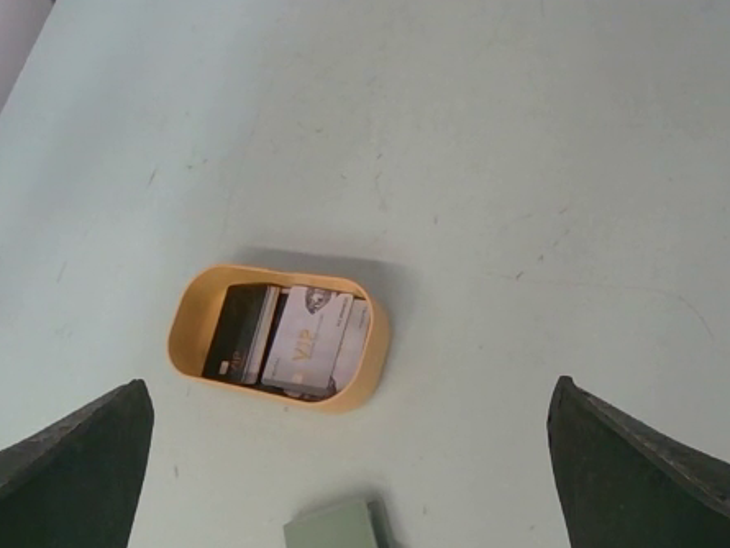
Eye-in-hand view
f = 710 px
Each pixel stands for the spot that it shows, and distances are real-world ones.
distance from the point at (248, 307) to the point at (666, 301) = 32.9 cm
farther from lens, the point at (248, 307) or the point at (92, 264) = the point at (92, 264)
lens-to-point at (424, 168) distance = 60.7 cm
